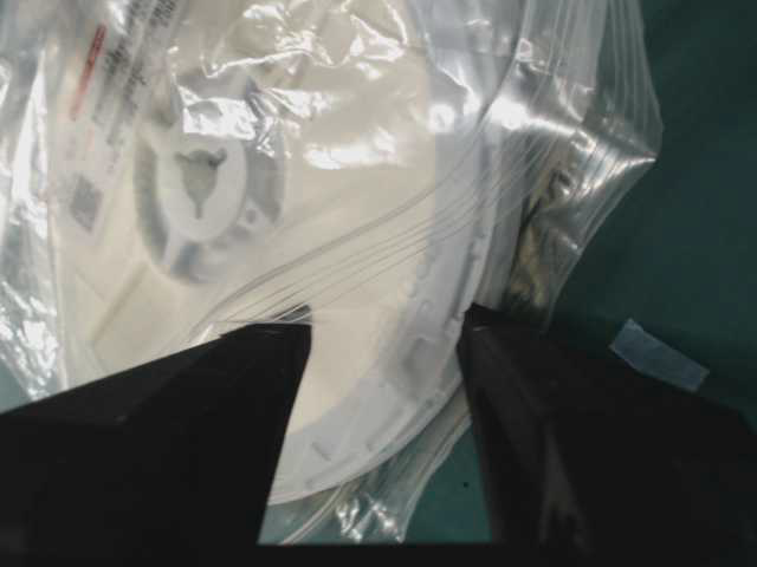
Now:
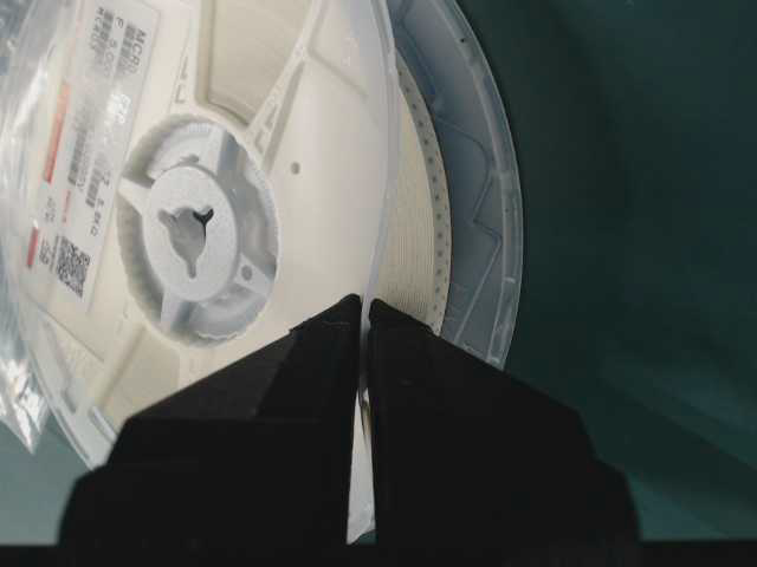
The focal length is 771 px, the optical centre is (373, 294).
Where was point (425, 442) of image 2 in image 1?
on the gripper
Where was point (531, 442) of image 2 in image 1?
on the gripper
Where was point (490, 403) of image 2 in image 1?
on the gripper
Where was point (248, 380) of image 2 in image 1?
on the gripper
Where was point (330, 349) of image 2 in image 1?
on the gripper
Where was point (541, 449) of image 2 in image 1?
on the gripper
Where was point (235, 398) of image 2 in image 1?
on the gripper
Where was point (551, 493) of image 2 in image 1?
on the gripper
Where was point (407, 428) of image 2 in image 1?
on the gripper
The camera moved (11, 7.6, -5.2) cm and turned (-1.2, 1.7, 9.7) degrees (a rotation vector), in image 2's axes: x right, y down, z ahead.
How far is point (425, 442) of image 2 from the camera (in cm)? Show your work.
Same point in image 1: it moves with the camera, so can't triangulate
Depth by eye ≈ 8.0 cm
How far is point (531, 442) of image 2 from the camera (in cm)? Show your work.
Same point in image 1: it moves with the camera, so can't triangulate
Depth by eye ≈ 8.1 cm
